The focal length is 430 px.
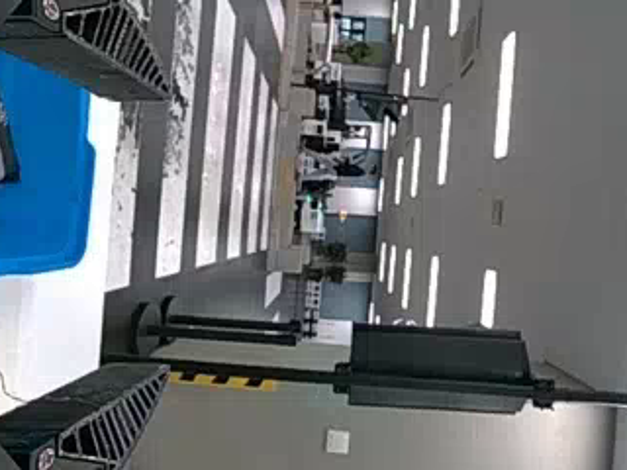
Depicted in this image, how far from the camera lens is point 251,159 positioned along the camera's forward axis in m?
4.929

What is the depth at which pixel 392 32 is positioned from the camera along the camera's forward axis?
1013.3cm

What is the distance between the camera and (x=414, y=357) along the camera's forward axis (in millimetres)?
1667

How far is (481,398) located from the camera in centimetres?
164.4

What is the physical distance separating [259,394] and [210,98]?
7.346ft

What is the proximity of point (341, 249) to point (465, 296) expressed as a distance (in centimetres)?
606.0

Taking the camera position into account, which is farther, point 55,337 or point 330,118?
point 330,118

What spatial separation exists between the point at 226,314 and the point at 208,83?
7.256ft

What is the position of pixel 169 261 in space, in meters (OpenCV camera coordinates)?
(-0.917, 0.169, 2.738)

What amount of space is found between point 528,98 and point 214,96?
268.7cm

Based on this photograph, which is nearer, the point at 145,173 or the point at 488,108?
the point at 145,173

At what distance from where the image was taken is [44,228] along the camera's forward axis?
0.399m

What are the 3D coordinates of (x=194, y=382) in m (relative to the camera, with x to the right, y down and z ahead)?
(-0.644, 0.807, 2.332)

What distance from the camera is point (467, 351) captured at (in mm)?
1671

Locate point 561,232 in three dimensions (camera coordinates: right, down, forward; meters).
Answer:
(1.787, -0.022, 2.982)

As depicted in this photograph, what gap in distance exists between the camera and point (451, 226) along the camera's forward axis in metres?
5.750

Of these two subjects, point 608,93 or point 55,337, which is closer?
point 55,337

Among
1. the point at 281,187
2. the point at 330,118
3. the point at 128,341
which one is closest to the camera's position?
the point at 128,341

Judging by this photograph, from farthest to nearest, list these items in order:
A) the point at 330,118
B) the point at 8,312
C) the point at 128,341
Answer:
the point at 330,118 > the point at 128,341 > the point at 8,312

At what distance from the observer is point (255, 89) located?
191.67 inches

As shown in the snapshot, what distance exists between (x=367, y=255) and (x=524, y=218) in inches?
295.46

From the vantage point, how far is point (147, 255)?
2.431 m

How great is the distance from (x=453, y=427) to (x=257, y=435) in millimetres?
1069
